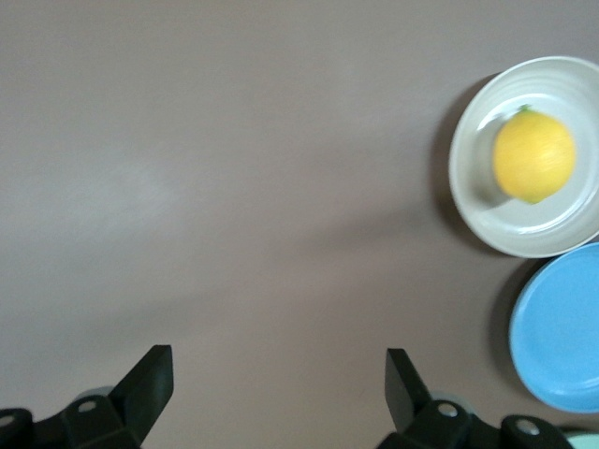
Operator: How far apart sideways are the gripper tips and the yellow lemon, and in what direction, in cm? Roughly is fine.
Robot: right by 21 cm
Operator: please estimate depth for the yellow lemon
(Unit: cm) Roughly is fine.
Robot: 32 cm
Operator: Are my finger tips less than 20 cm off from the empty blue plate at (x=562, y=337)?
Robot: no
Operator: Lateral shift needed to align the end effector with the beige plate at (x=468, y=178), in cm? Roughly is fine.
Robot: right by 18 cm
Operator: To aim straight at the beige plate at (x=468, y=178), how far up or down in the end effector's frame should the gripper travel, in cm? Roughly is fine.
Robot: up by 10 cm
Operator: In this picture, how far from the camera is the beige plate at (x=468, y=178), in cm? Roughly is fine.
Robot: 37 cm
